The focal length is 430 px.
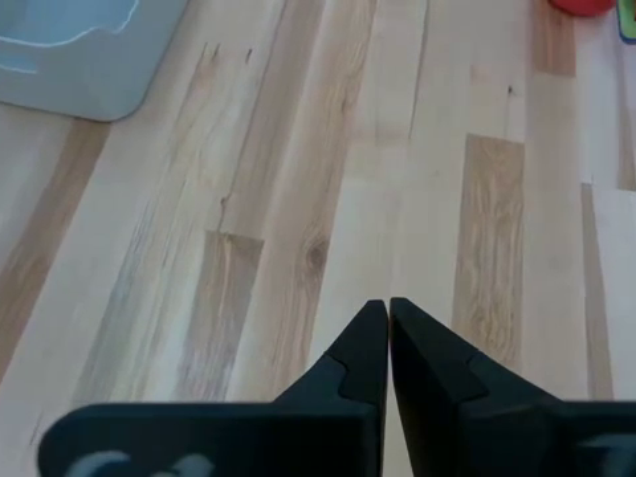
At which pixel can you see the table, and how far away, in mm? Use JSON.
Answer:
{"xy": [118, 186], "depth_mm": 309}

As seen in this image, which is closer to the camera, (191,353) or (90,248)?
(191,353)

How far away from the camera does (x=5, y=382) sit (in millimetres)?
261

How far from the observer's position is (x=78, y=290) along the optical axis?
281 millimetres

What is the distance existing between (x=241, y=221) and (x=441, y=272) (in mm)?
140

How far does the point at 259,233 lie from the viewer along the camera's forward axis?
0.294 meters

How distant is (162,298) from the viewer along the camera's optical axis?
10.97 inches

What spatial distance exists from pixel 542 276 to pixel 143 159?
291mm

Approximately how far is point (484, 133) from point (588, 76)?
115mm

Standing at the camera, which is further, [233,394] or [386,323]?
[233,394]

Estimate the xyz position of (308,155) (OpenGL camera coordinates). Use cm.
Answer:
(-0.7, 6.1, -31.7)

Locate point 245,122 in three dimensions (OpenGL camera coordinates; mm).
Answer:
(-54, 87, -328)

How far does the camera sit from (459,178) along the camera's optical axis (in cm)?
30.9

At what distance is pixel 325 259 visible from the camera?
0.942ft

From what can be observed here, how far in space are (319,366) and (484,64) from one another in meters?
0.352

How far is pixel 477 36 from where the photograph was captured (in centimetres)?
35.9

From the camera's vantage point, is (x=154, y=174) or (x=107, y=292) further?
(x=154, y=174)

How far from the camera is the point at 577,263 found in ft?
0.933
